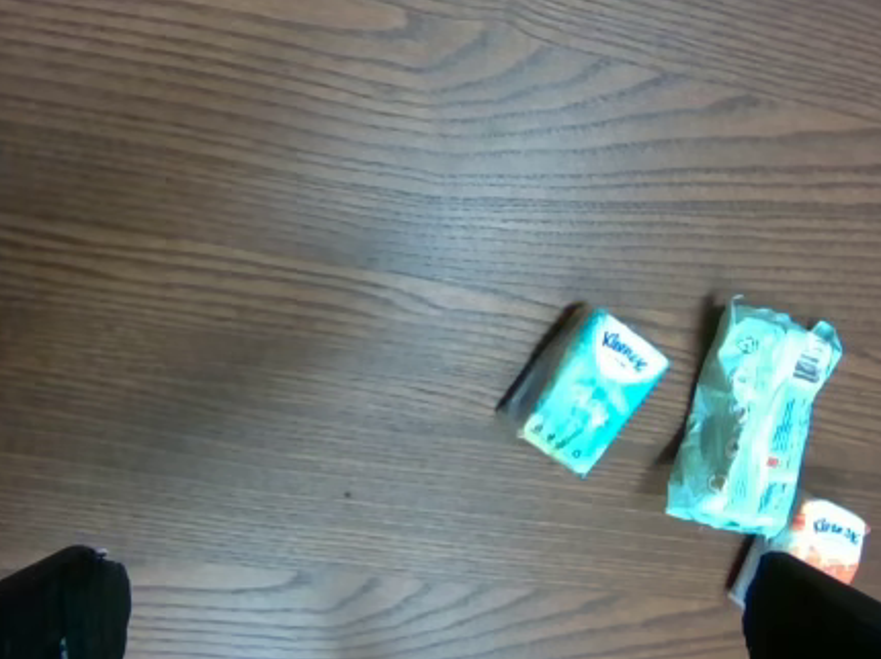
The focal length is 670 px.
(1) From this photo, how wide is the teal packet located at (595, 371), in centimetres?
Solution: 5.6 cm
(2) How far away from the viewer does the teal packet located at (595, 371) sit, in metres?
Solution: 0.324 m
